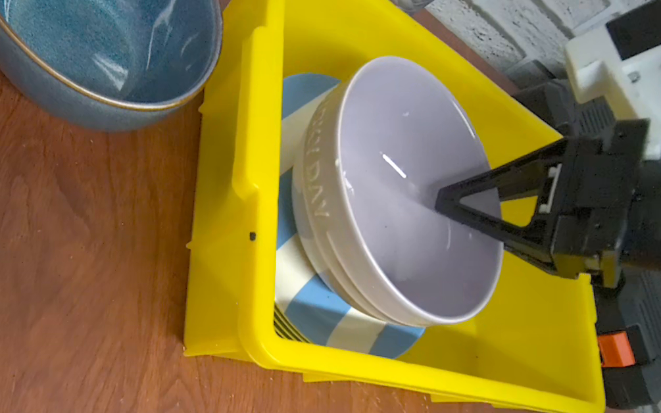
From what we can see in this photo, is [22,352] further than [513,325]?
No

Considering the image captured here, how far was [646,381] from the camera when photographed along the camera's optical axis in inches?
23.66

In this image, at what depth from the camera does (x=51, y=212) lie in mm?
229

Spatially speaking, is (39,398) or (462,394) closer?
(39,398)

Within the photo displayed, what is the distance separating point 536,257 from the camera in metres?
0.34

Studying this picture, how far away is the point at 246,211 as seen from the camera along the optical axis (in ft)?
0.73

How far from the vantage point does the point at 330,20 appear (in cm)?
34.6

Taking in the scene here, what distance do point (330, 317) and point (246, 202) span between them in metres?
0.10

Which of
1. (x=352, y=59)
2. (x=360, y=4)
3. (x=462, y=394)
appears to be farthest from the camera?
(x=352, y=59)

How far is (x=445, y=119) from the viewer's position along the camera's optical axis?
35.1cm

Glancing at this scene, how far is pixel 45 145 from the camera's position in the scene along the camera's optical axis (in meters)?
0.24

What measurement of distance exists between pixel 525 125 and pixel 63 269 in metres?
0.42

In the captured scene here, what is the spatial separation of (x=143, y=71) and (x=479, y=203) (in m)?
0.25

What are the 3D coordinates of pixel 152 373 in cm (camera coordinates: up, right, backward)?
(-9.4, -10.6, -24.3)

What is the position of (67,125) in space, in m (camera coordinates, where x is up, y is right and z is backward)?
(0.050, -0.161, -0.254)

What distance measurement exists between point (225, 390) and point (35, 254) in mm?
146

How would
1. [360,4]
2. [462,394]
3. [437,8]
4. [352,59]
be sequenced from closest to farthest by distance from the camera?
[462,394] → [360,4] → [352,59] → [437,8]

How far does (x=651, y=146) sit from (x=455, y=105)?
0.12m

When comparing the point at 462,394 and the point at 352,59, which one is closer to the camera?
the point at 462,394

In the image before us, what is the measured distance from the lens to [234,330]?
21.1cm

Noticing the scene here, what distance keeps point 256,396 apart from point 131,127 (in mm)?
185

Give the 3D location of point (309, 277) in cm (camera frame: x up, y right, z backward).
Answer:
(-4.1, -1.4, -28.0)

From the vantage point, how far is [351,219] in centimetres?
24.0
